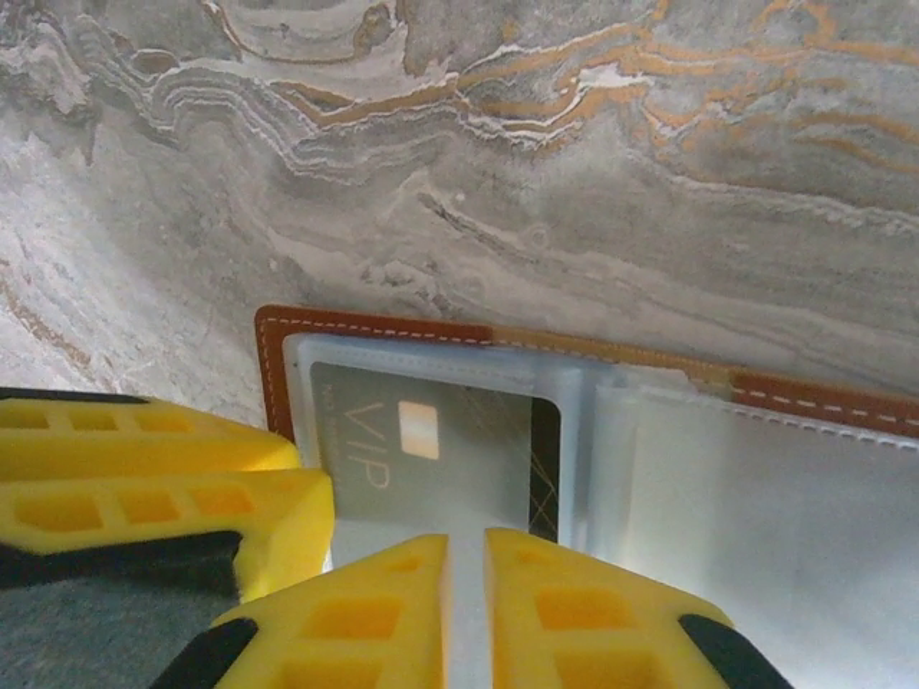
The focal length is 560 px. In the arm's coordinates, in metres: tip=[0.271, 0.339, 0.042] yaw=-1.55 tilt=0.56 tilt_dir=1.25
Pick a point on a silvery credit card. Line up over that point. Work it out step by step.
Silvery credit card: at (431, 460)
Spot straight below the gripper: (499, 523)
Gap right in the picture: about -0.014 m
Gap up in the picture: about 0.009 m
Picture right, in the arm's axes = (cos(yaw), sin(yaw)) = (cos(-1.55), sin(-1.55)) = (0.021, -1.000)
Picture up, in the arm's axes = (-sin(yaw), cos(yaw)) = (1.000, 0.021)
Move = gap right * picture right + gap up * picture up = -0.014 * (0.021, -1.000) + 0.009 * (1.000, 0.021) = (0.009, 0.014) m
Target = tip + move = (0.271, 0.339) + (0.009, 0.014) = (0.280, 0.353) m
Distance to move = sqrt(0.009^2 + 0.014^2) = 0.017 m
Already lined up (within 0.02 m)? 0.017 < 0.02, so yes
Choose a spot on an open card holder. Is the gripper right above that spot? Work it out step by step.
Open card holder: at (273, 376)
Spot straight below the gripper: (499, 523)
Gap right in the picture: about -0.064 m
Gap up in the picture: about 0.017 m
Picture right, in the arm's axes = (cos(yaw), sin(yaw)) = (cos(-1.55), sin(-1.55)) = (0.021, -1.000)
Picture up, in the arm's axes = (-sin(yaw), cos(yaw)) = (1.000, 0.021)
Move = gap right * picture right + gap up * picture up = -0.064 * (0.021, -1.000) + 0.017 * (1.000, 0.021) = (0.016, 0.064) m
Target = tip + move = (0.271, 0.339) + (0.016, 0.064) = (0.287, 0.403) m
Distance to move = sqrt(0.016^2 + 0.064^2) = 0.066 m
Lined up (within 0.02 m)? 0.066 >= 0.02, so no
